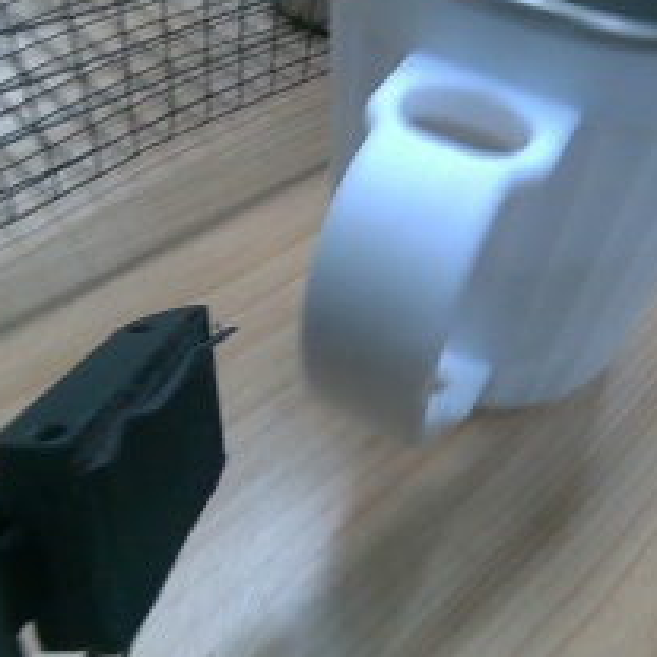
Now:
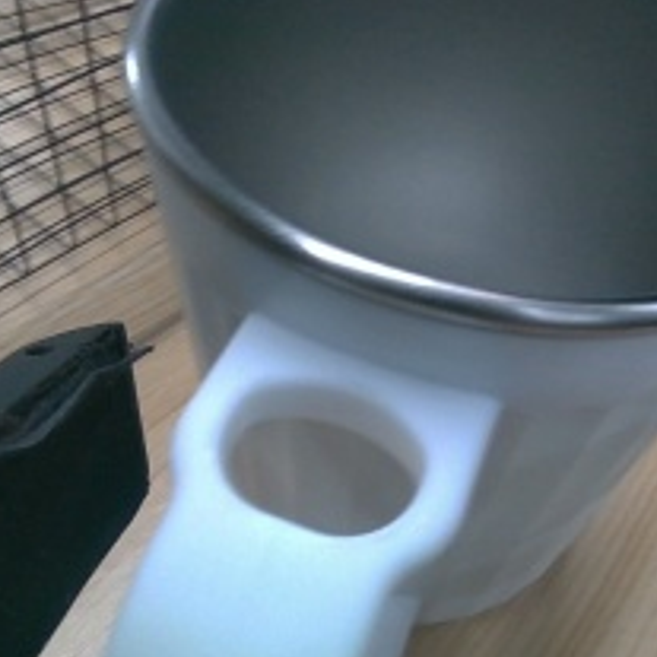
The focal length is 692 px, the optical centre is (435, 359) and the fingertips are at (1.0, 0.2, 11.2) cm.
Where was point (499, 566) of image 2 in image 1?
[555, 338]
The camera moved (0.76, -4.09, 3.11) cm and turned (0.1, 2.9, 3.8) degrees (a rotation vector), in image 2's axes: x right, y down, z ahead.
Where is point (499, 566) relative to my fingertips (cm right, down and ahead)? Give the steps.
Same point in image 1: (555, 338)
Lens distortion: small
Without the rotation = (555, 338) rotated by (-0.1, -2.9, -3.8) degrees = (518, 333)
Parallax in y = 333 - 566 = -233 px
Pixels from centre = 333 - 359 = -26 px
Depth = (focal length * move down - pixels from centre * move ahead) / parallax = (692 * (-4.09) - (-26) * 3.11) / (-233) = (-2830.28 - (-80.86)) / (-233) = -2749.42 / (-233) = 11.8 cm
Right of the camera = (x - centre x) * depth / focal length = (499 - 435) * 11.8 / 692 = 1.1 cm
Down from the camera = (y - centre y) * depth / focal length = (566 - 359) * 11.8 / 692 = 3.5 cm
Offset = (right, down, depth) - fingertips = (1.1, 3.5, 11.8) - (1.0, 0.2, 11.2) = (0.1, 3.3, 0.6) cm
Between the fingers? no
